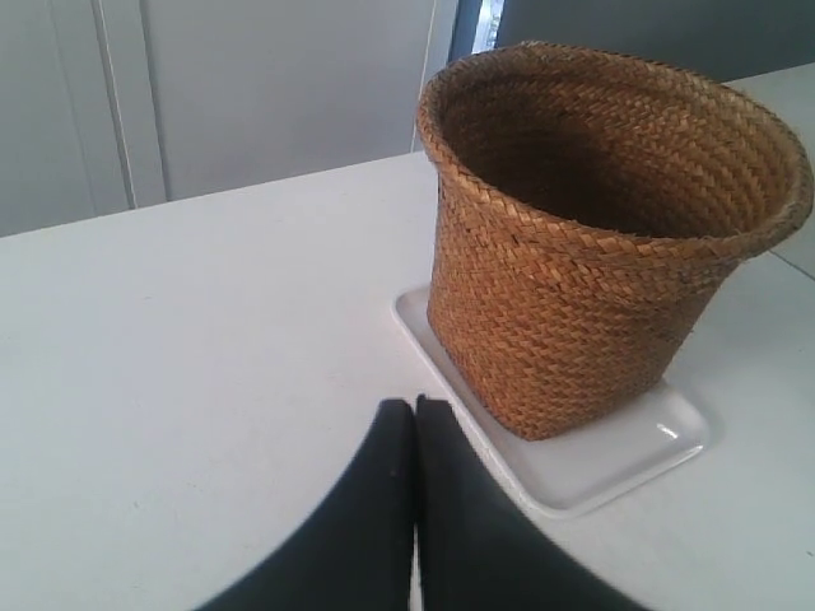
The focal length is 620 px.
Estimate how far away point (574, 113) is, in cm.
54.1
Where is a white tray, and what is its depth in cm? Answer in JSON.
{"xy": [564, 476], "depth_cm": 48.2}
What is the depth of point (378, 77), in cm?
121.8
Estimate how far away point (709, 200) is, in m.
0.496
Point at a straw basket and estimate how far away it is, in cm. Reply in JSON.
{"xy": [609, 183], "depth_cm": 56.8}
